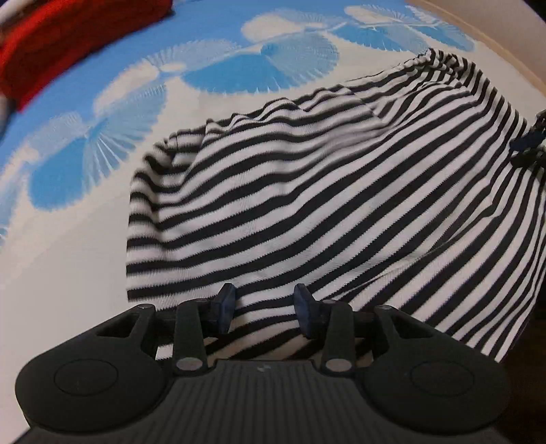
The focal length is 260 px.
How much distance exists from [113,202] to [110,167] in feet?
0.180

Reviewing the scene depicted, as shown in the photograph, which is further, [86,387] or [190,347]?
[190,347]

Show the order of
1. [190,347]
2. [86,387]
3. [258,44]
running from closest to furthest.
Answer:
1. [86,387]
2. [190,347]
3. [258,44]

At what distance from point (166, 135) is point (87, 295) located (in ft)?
0.605

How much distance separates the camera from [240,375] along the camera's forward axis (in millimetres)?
57

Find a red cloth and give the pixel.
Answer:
(68, 41)

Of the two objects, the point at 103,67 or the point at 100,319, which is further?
the point at 103,67

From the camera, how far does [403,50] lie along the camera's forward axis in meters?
0.333

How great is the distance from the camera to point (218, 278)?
154 mm

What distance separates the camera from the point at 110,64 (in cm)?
39.7

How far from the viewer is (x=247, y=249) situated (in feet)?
0.535

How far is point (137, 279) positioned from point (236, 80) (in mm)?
276

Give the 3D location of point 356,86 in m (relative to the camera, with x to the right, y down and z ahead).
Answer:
(0.105, -0.166, 0.249)

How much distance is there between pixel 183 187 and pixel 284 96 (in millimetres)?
168

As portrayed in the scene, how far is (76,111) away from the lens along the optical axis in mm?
317

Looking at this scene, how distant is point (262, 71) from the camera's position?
11.88 inches

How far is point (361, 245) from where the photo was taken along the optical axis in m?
0.154

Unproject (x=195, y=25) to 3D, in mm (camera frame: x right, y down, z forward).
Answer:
(-169, -485, 440)
